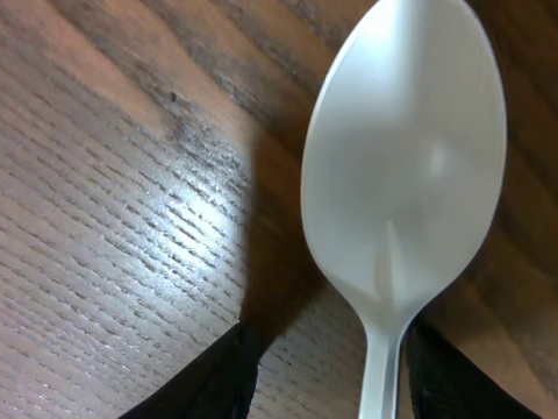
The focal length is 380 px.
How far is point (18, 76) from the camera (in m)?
0.075
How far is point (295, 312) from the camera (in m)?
0.094
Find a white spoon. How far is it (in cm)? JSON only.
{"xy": [407, 144], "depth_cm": 7.6}
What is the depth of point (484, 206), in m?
0.080
